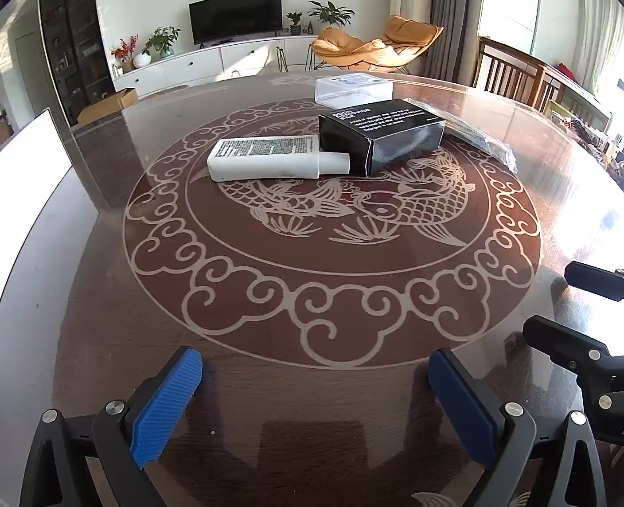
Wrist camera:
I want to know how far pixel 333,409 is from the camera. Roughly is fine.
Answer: Roughly 10 centimetres
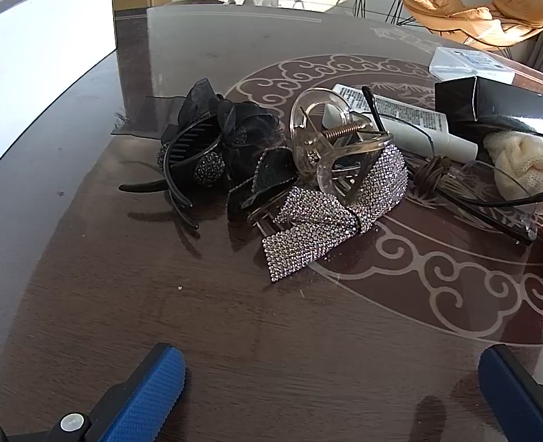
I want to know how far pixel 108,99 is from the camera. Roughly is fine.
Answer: Roughly 26 centimetres
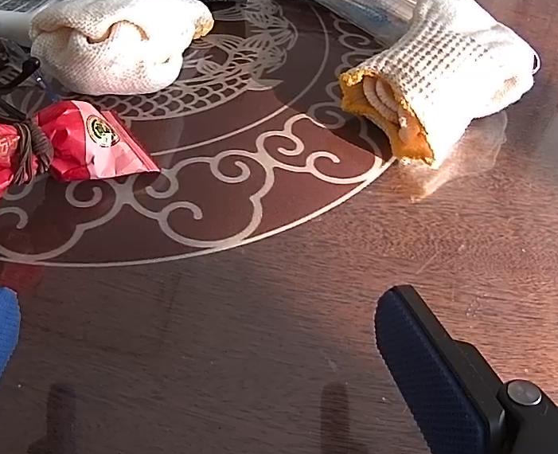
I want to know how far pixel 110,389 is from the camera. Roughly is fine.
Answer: Roughly 13 centimetres
